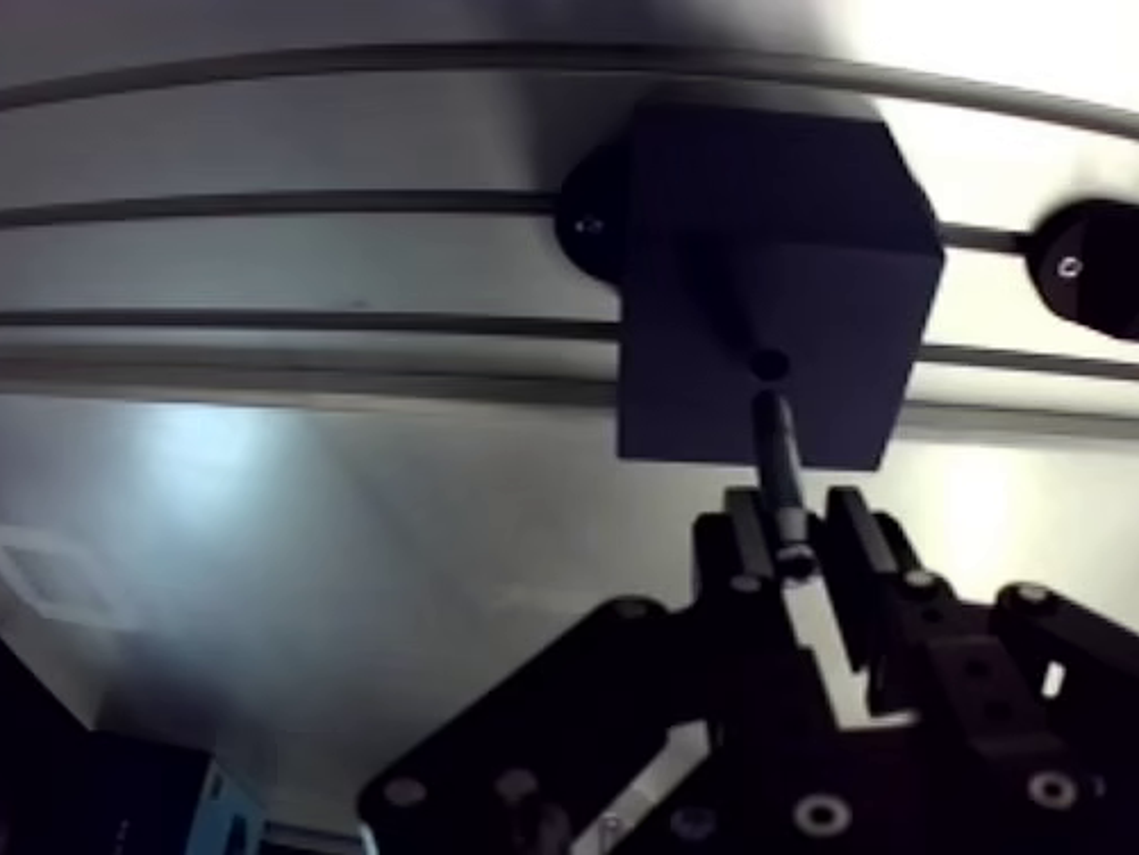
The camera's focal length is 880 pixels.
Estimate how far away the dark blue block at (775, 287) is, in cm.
20.8
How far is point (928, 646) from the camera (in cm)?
11.2
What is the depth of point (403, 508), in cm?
35.9
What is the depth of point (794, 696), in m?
0.102
